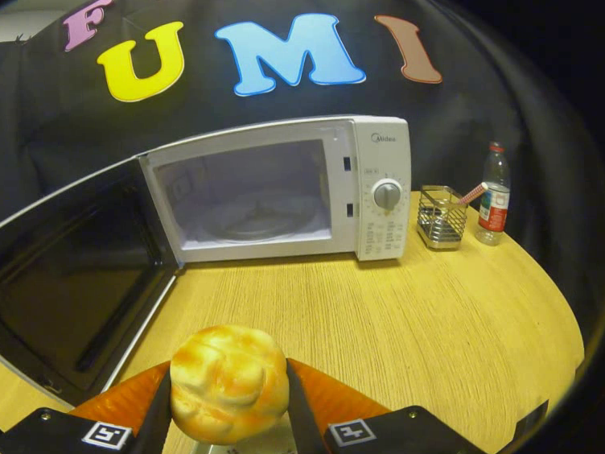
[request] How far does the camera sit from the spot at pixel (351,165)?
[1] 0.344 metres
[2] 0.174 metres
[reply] [1]
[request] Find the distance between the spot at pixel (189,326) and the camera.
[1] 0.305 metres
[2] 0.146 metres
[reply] [1]
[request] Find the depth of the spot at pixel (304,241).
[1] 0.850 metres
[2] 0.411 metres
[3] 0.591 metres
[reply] [2]
